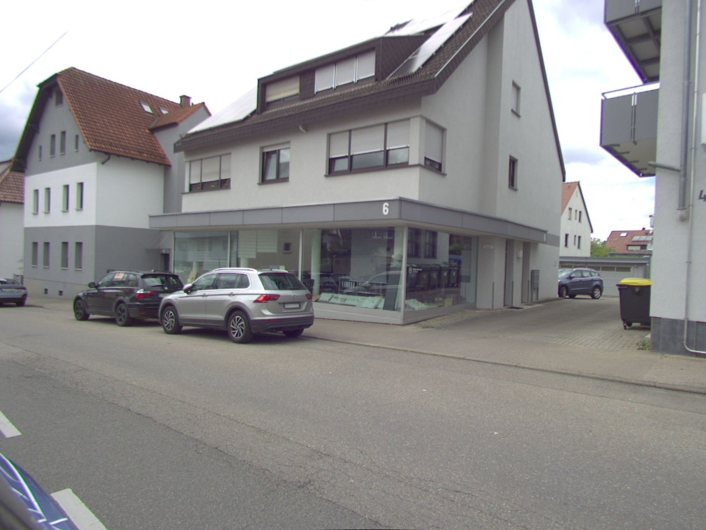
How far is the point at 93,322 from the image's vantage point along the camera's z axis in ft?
46.3

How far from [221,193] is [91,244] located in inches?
414

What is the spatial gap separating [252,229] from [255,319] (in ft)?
25.0

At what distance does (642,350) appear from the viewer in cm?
816

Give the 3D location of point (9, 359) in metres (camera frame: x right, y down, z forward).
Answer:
(-5.92, 1.59, 7.87)

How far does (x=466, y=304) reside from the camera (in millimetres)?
16254

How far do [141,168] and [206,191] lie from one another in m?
9.23

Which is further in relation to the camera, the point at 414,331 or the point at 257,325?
the point at 414,331

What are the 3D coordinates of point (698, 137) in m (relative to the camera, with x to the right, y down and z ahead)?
(6.27, -2.25, 7.71)

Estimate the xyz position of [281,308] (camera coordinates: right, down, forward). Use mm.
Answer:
(-1525, 909, 9590)

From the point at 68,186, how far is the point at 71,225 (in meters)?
2.43

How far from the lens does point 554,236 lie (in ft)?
70.0

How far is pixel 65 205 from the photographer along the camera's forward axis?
87.0 ft

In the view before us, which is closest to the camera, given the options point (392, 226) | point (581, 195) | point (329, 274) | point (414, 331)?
point (414, 331)

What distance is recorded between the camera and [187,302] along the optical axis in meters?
10.7

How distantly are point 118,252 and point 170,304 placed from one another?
624 inches

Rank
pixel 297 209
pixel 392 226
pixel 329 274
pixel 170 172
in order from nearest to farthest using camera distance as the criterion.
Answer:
pixel 392 226 → pixel 297 209 → pixel 329 274 → pixel 170 172

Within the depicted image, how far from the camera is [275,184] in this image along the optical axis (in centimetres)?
1639

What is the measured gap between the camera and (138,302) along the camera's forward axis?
12997 millimetres

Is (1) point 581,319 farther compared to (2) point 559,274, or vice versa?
(2) point 559,274

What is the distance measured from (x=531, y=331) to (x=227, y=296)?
24.8 ft

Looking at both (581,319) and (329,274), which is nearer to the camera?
(581,319)

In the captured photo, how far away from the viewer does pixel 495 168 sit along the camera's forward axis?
51.2 ft
